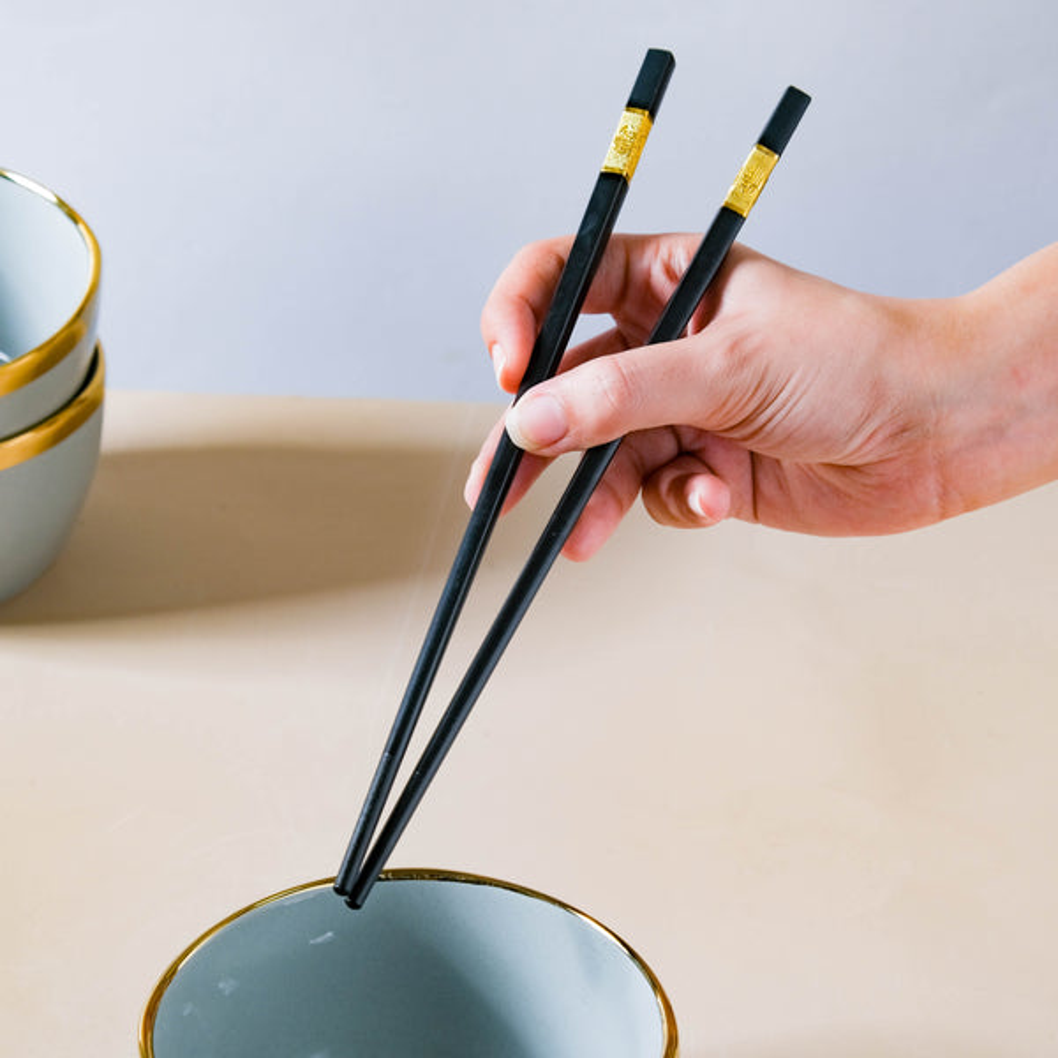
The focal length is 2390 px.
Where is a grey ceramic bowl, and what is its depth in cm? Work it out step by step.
Pixel: (409, 983)
Opposite edges: (156, 988), (653, 977)
Span in the image = sqrt((653 - 156)^2 + (988 - 977)^2) = 497 px
Actual span ≈ 11.8 cm
Depth = focal length * actual span / span in the image = 2390 * 11.8 / 497 = 56.7 cm
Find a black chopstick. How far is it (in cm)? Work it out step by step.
Pixel: (505, 450)
Opposite edges: (342, 894), (660, 55)
Span in the image = sqrt((660 - 342)^2 + (894 - 55)^2) = 897 px
Actual span ≈ 24.5 cm
Depth = focal length * actual span / span in the image = 2390 * 24.5 / 897 = 65.3 cm
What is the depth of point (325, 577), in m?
0.803
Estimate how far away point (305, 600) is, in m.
0.791
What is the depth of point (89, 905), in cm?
67.4
